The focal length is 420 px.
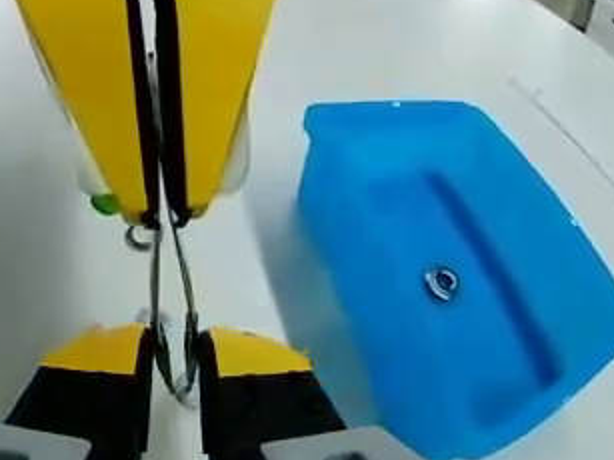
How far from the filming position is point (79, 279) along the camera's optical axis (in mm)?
164

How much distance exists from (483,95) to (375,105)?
0.758ft

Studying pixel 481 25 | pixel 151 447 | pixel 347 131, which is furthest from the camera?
pixel 481 25

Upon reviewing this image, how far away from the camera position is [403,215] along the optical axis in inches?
9.40

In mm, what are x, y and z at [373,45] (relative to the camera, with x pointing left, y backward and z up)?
(-75, -400, 181)

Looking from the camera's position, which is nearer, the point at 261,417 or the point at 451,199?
the point at 261,417

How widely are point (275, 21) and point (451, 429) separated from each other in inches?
15.47

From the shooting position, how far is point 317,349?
17.6cm

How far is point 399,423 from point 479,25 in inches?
23.39

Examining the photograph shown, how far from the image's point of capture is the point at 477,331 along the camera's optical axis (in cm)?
19.7

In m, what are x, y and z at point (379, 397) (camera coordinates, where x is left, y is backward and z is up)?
(-0.033, -0.165, -0.069)

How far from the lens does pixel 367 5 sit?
0.493 metres

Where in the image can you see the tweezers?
[189, 287]

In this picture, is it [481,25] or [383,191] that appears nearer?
[383,191]

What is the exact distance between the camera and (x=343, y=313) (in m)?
0.191

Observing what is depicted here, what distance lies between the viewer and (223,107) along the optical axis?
75mm

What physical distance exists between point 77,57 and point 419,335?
0.425ft

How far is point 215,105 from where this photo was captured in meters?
0.074
